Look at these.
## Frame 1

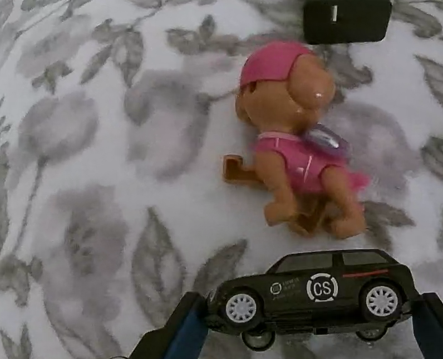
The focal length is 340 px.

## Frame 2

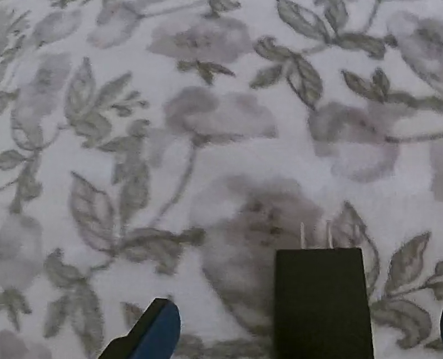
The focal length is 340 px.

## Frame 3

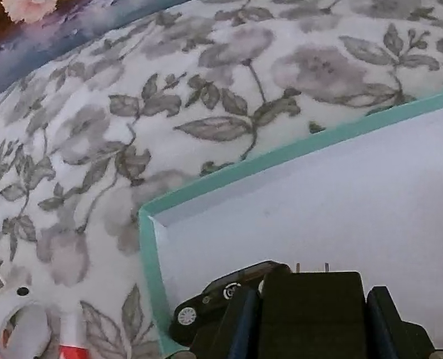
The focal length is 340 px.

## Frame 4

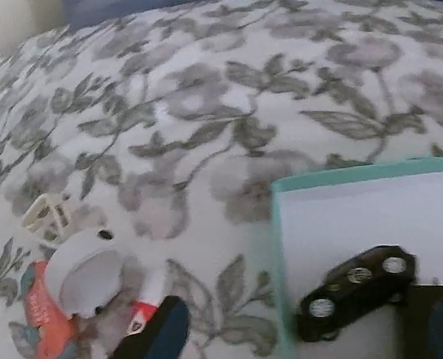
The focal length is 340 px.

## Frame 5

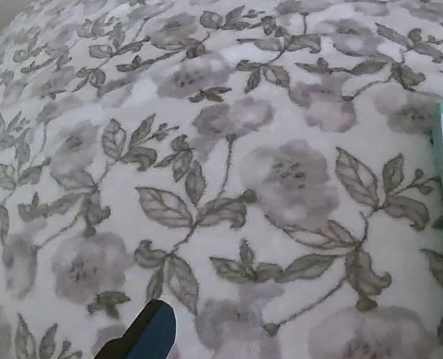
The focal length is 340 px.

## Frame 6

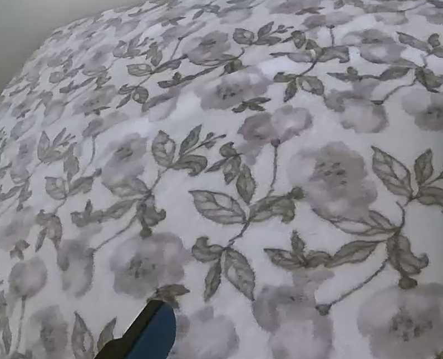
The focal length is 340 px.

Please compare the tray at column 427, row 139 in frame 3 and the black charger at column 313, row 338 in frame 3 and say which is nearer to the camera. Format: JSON {"answer": "black charger"}
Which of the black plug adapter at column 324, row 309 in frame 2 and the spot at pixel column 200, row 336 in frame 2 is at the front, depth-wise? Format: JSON {"answer": "black plug adapter at column 324, row 309 in frame 2"}
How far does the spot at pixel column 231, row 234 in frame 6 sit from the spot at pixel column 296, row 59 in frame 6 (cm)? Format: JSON {"answer_cm": 20.9}
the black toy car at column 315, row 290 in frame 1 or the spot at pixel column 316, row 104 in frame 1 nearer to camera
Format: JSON {"answer": "black toy car at column 315, row 290 in frame 1"}
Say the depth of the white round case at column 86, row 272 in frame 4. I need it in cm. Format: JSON {"answer_cm": 19.8}
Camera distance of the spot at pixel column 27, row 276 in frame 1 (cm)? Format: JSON {"answer_cm": 16.4}
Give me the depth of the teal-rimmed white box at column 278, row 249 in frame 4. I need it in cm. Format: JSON {"answer_cm": 17.9}
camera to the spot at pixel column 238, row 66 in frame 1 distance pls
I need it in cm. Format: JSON {"answer_cm": 16.8}
